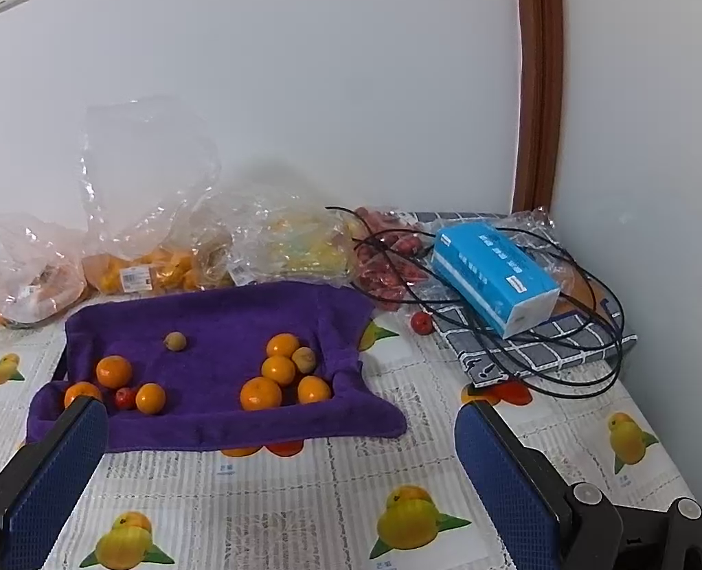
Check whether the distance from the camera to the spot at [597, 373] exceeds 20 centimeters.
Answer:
yes
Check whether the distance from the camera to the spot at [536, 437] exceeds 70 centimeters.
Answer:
no
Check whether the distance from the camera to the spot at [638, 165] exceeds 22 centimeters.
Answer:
yes
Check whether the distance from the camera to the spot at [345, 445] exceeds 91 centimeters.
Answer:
no
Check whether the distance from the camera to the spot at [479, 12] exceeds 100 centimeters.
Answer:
no
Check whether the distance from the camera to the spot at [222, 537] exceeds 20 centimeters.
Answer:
yes
